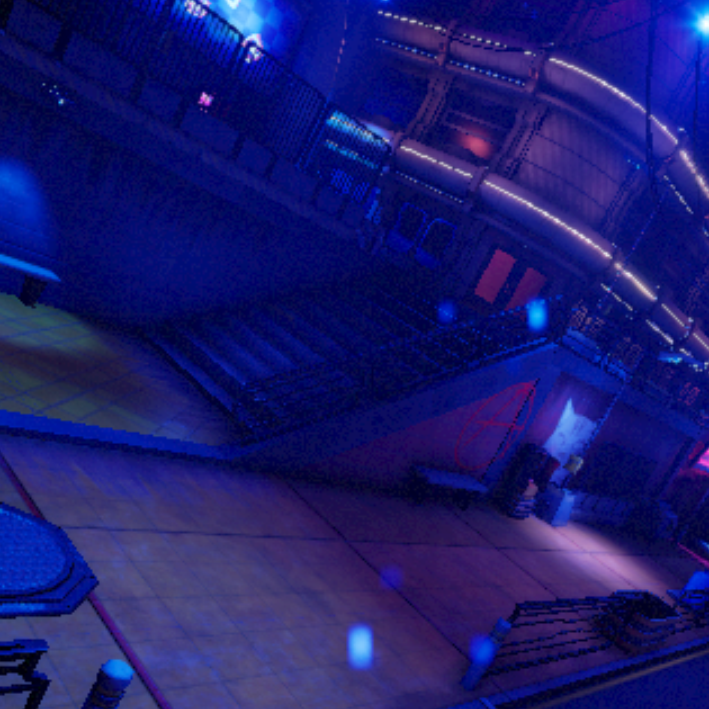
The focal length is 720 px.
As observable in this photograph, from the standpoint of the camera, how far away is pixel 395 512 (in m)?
14.8

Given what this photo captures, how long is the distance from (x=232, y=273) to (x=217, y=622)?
40.1 feet

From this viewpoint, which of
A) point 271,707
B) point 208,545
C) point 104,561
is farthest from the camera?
point 208,545

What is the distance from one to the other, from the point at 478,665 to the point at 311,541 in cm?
356

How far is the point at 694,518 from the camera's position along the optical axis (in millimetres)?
34509

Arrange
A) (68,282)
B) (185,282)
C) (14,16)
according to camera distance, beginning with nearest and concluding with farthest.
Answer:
(14,16)
(68,282)
(185,282)

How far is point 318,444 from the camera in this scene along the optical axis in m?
14.1

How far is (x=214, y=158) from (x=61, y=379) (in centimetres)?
696

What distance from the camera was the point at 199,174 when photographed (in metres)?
17.7

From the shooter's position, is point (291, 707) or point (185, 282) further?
point (185, 282)

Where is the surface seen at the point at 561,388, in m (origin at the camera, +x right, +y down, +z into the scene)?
(5.78, 0.98, 19.37)

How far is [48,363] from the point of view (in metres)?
13.6

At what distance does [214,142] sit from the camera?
58.2ft

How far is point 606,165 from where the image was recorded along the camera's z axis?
2685 cm

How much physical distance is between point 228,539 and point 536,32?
83.0 feet

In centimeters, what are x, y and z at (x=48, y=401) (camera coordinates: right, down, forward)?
(-460, 84, 1192)

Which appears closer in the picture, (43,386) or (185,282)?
(43,386)

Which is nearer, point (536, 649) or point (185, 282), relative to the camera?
point (536, 649)

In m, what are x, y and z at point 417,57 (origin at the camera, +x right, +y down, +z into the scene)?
(2.87, -11.91, 31.54)

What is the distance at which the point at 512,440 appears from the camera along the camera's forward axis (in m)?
18.4

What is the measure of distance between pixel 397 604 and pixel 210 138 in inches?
457

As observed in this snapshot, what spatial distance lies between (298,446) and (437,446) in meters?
4.10

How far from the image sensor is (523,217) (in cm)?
2637
